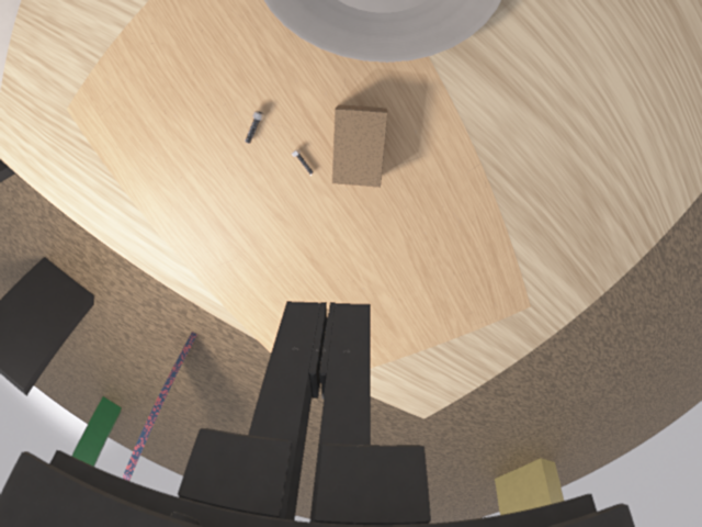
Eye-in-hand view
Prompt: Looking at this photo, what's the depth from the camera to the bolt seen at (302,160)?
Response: The camera is 13.7 in from the bolt seen at (302,160).

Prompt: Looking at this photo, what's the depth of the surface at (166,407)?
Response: The camera is 83.6 in from the surface at (166,407).

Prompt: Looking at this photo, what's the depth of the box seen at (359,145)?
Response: The camera is 12.2 in from the box seen at (359,145).

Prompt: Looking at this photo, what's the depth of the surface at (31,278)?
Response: The camera is 48.7 in from the surface at (31,278).

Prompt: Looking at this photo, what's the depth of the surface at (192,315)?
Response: The camera is 58.9 in from the surface at (192,315).

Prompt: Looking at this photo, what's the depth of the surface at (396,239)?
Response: The camera is 15.9 in from the surface at (396,239).

